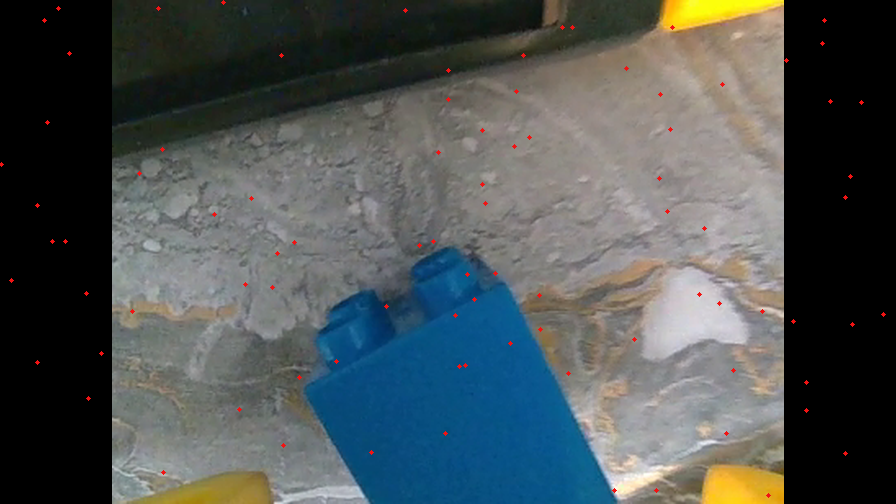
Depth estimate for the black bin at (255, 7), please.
~2.9 inches

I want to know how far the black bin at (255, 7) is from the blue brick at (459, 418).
~2.3 inches

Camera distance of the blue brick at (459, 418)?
~3.5 inches

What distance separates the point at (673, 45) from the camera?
~4.6 inches

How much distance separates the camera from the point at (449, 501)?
~3.6 inches

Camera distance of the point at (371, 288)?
~4.7 inches

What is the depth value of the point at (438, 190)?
~4.6 inches

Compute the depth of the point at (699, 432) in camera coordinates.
~5.0 inches

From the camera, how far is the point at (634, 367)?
~4.9 inches

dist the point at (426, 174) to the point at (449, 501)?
~2.2 inches

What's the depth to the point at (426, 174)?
~4.6 inches

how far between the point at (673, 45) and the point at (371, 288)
~2.8 inches

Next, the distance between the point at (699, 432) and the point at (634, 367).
~0.8 inches

